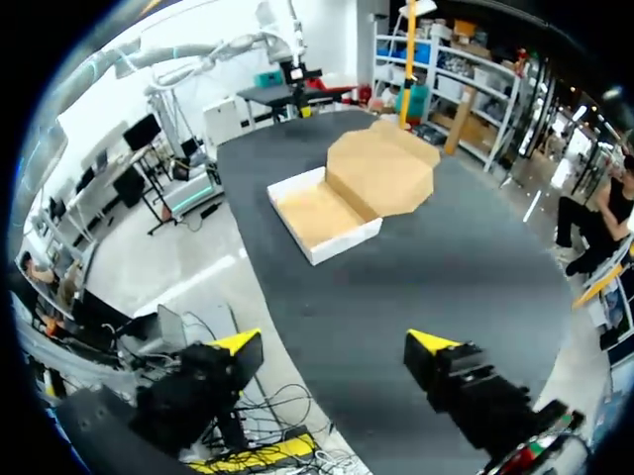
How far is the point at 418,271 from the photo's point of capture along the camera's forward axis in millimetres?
342

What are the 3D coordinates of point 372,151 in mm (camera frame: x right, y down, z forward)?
(88, -216, 394)

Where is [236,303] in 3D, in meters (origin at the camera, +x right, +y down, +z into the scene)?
(-0.559, 0.289, 1.107)

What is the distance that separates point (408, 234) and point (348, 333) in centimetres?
22.7

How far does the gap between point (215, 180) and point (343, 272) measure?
71.68 inches

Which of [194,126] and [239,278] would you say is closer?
[239,278]

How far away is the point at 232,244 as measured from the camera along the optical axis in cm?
135.3

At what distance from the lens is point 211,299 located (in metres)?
1.117

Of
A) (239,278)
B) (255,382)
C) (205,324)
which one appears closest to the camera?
(255,382)

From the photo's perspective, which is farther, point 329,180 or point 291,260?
point 329,180

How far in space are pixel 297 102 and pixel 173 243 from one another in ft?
5.180

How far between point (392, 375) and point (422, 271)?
0.185 m

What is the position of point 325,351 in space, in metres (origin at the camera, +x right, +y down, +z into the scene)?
(-0.008, 0.139, 0.273)

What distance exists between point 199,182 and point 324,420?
1.817m

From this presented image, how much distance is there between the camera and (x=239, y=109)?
229.2 centimetres

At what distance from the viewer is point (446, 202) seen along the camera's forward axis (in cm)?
44.8

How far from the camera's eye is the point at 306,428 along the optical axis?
705mm

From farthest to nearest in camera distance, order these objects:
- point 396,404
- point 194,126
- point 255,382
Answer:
point 194,126 > point 255,382 > point 396,404

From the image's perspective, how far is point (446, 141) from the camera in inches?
85.95

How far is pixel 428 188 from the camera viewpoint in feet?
1.064

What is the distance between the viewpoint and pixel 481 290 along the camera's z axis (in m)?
0.315

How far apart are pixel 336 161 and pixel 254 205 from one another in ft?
0.695

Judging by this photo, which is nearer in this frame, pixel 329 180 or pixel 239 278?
pixel 329 180
